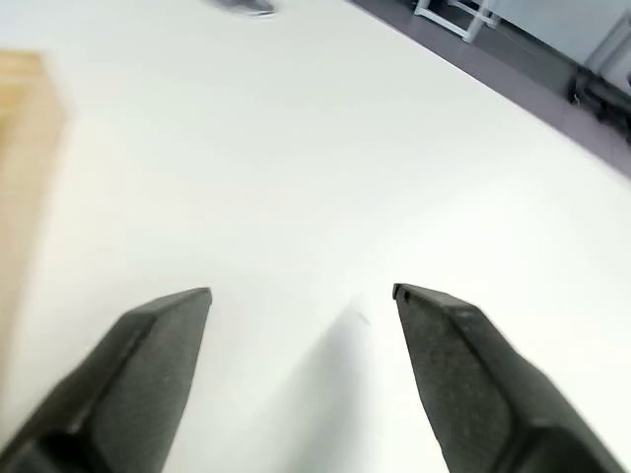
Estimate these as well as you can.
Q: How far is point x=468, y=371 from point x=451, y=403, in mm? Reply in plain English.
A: Around 12 millimetres.
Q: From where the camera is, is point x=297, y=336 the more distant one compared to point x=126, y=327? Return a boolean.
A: true
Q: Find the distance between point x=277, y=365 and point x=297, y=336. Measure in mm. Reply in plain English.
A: roughly 13 millimetres
